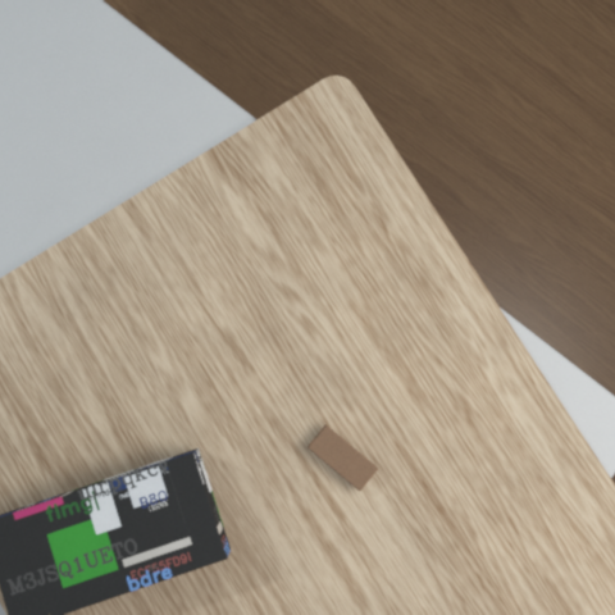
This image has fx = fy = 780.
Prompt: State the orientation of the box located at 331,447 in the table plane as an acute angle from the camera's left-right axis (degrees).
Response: Approx. 40°.

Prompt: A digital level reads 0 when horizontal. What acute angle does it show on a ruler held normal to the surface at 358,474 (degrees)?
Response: Approx. 90°.

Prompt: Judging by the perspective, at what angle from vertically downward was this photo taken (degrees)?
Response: Approx. 5°.

